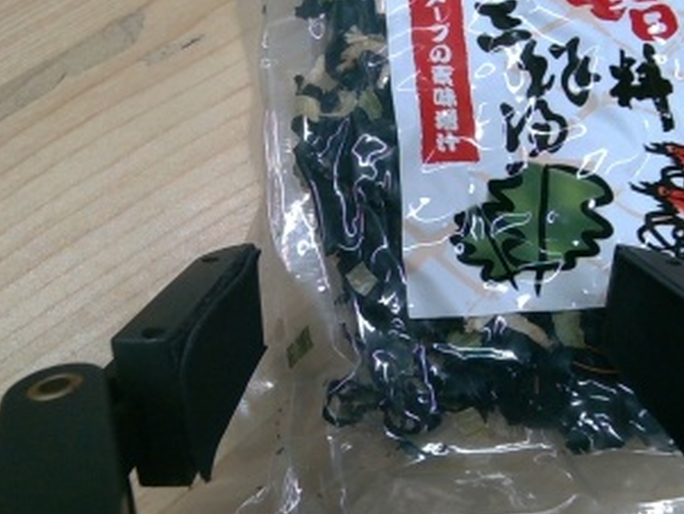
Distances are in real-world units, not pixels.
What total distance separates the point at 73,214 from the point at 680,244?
14.4cm

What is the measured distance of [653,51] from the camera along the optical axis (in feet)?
0.368

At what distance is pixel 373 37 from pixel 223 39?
4.8 centimetres

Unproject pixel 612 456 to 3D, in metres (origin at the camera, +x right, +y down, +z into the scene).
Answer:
(0.058, 0.043, 0.100)

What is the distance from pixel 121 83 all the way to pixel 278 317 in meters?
0.084

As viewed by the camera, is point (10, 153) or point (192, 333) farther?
point (10, 153)

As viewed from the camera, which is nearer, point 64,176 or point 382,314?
point 382,314

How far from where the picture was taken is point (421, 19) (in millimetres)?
118

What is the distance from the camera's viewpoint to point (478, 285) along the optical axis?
0.103 metres

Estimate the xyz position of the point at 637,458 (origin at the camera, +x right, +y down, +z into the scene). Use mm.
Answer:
(63, 43, 100)

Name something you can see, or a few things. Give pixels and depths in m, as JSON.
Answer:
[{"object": "bag", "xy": [537, 151], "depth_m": 0.107}]

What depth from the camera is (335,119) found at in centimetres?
11.5

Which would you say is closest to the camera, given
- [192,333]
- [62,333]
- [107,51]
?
[192,333]

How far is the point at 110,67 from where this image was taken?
0.467ft

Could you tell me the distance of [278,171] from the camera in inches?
4.89

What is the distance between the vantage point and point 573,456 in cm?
10.1

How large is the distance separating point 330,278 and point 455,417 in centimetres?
3.9

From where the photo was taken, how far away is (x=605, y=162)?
106 millimetres
